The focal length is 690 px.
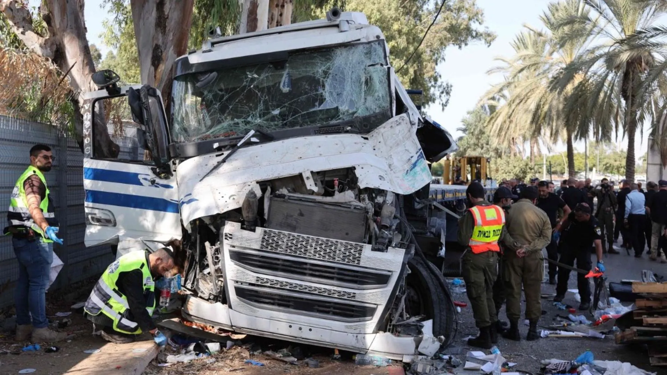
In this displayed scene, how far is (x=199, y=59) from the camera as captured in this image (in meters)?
6.76

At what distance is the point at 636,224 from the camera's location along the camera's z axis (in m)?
15.7

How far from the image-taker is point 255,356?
6160 millimetres

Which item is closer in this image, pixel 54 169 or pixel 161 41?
pixel 54 169

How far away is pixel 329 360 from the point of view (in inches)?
240

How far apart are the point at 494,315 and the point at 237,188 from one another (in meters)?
3.35

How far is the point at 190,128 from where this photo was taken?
22.0 feet

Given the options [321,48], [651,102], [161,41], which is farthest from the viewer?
[651,102]

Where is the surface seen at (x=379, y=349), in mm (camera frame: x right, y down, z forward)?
(386, 1366, 5812)

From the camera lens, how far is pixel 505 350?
24.0ft

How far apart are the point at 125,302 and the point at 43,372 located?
995mm

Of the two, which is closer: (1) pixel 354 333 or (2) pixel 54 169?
(1) pixel 354 333

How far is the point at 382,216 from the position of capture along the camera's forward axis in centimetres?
589

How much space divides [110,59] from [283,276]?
5597 centimetres

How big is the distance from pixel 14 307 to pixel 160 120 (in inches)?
108

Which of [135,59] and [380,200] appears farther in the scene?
[135,59]

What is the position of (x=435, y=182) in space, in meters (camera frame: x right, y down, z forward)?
(3.05, -0.15, 20.64)

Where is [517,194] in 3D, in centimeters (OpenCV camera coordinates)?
(454, 17, 1698)

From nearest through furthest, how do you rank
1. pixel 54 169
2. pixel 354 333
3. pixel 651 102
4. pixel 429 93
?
pixel 354 333, pixel 54 169, pixel 651 102, pixel 429 93

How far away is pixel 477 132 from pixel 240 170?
198ft

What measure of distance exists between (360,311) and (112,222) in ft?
8.65

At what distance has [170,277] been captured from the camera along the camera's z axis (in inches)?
248

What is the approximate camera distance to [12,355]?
5805mm
